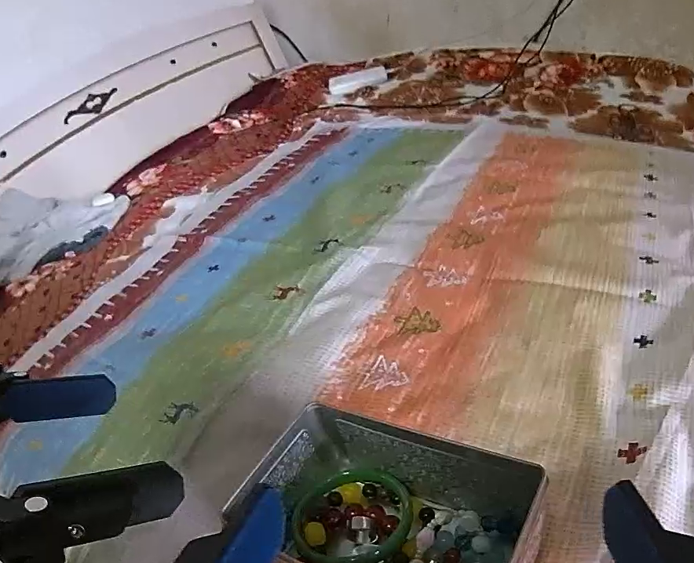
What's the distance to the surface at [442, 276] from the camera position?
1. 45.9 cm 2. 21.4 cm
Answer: 1.
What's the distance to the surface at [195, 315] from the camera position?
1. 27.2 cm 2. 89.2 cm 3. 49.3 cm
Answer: 3.
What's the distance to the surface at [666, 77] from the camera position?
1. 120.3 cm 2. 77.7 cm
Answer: 2.
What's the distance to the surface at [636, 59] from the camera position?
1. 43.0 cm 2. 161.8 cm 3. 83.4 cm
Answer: 3.
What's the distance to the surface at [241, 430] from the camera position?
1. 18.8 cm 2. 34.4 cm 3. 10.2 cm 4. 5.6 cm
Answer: 2.
